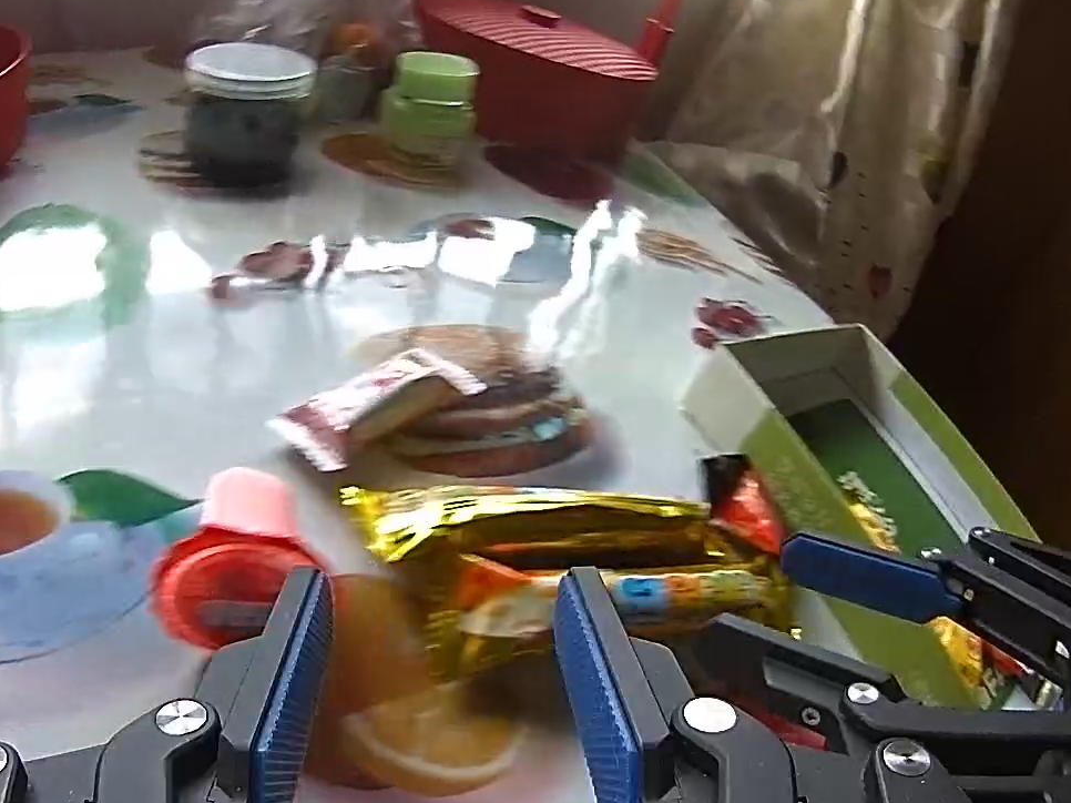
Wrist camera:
Tell which is farther away: the red lidded basket or the dark jar @ (250, 113).
Options: the red lidded basket | the dark jar
-> the red lidded basket
Using depth, how far is the flat biscuit packet @ (383, 402) from the red lidded basket @ (538, 69)?
Options: 62.0 centimetres | 16.8 centimetres | 32.3 centimetres | 119.2 centimetres
-> 32.3 centimetres
the flat biscuit packet vs the green jar @ (432, 97), which is further away
Options: the green jar | the flat biscuit packet
-> the green jar
Hey, how wide's the flat biscuit packet?
Options: 4.0 centimetres | 2.3 centimetres
-> 2.3 centimetres
